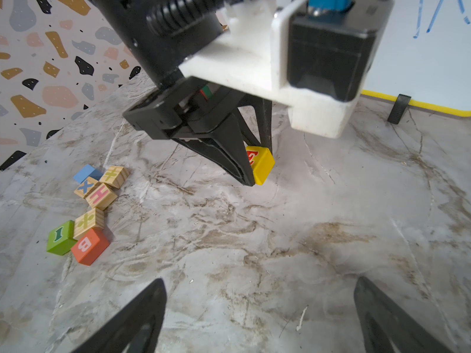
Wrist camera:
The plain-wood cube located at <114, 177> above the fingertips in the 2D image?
yes
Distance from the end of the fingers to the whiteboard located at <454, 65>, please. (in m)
approximately 0.273 m
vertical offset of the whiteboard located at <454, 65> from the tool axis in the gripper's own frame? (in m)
up 0.091 m
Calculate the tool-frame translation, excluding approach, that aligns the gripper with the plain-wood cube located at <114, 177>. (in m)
left 0.219 m; down 0.046 m
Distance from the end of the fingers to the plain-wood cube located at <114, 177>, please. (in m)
approximately 0.298 m
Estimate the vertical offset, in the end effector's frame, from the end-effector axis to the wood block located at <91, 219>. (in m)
down 0.076 m
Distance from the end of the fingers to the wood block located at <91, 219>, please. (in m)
approximately 0.275 m
